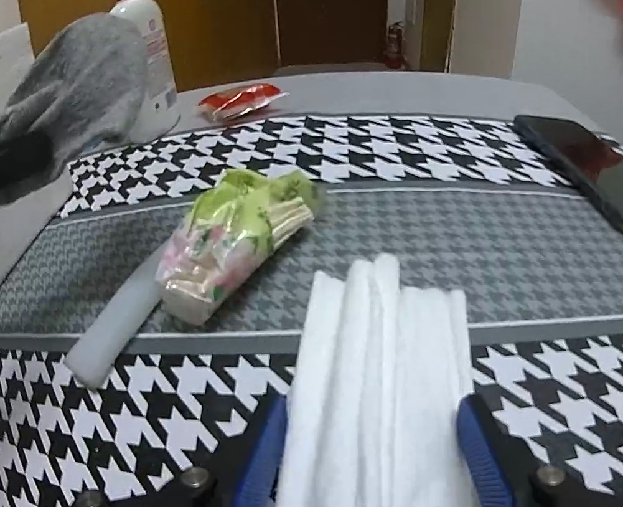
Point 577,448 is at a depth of 3.7 inches.
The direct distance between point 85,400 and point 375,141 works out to 9.8 inches.
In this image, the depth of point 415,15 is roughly 99.8 inches.
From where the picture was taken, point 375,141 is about 10.9 inches away.
